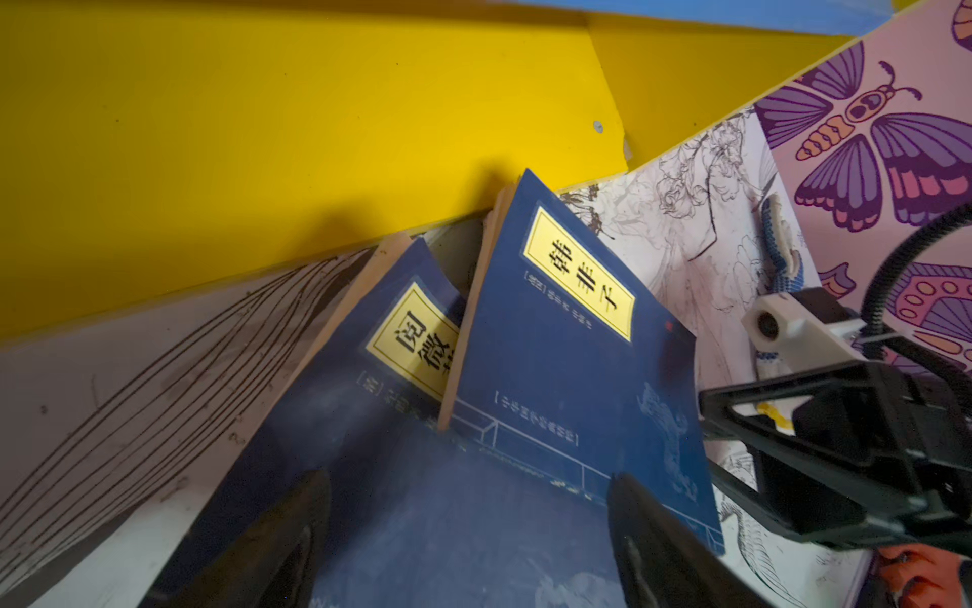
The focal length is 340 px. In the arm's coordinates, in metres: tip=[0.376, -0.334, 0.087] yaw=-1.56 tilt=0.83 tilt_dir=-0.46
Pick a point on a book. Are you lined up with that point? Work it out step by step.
Book: at (572, 383)
Where the gripper would land if lowered straight down: (418, 467)
Offset right in the image ≈ 0.069 m
Offset up in the image ≈ 0.029 m
Image right, in the arm's axes = (cos(yaw), sin(yaw)) = (cos(-1.56), sin(-1.56)) = (0.011, -1.000)
Image up, in the arm's axes = (-sin(yaw), cos(yaw)) = (1.000, 0.011)
Move = offset right × image right + offset up × image up = 0.069 × (0.011, -1.000) + 0.029 × (1.000, 0.011) = (0.030, -0.069) m
Goal = tip + move = (0.376, -0.334) + (0.030, -0.069) = (0.406, -0.403) m
Length of the move = √(0.030² + (-0.069)²) = 0.075 m
Lined up (within 0.02 m)? 0.075 ≥ 0.02, so no
